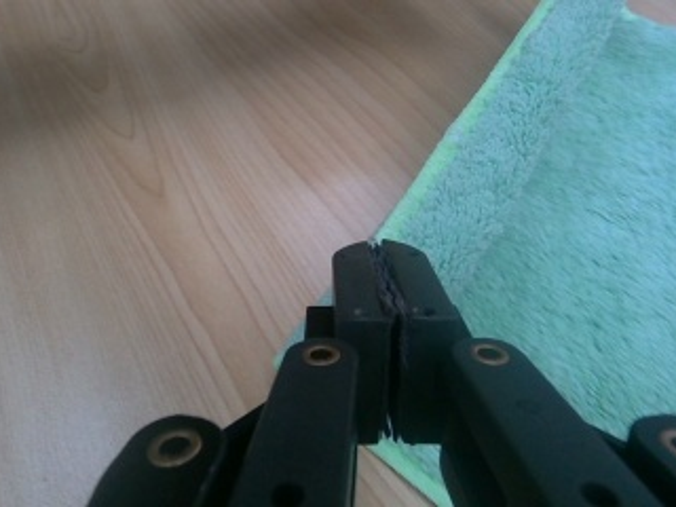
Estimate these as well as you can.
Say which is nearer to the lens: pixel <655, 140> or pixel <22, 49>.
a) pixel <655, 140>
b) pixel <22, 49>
a)
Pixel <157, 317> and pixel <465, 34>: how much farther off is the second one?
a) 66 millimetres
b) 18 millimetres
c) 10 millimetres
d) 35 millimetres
a)
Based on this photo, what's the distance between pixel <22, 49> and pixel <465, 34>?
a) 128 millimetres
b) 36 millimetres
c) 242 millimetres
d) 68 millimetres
c)
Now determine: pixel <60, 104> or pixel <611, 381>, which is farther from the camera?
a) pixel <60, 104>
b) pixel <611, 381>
a)
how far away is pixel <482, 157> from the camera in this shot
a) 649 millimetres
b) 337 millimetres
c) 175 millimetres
c)
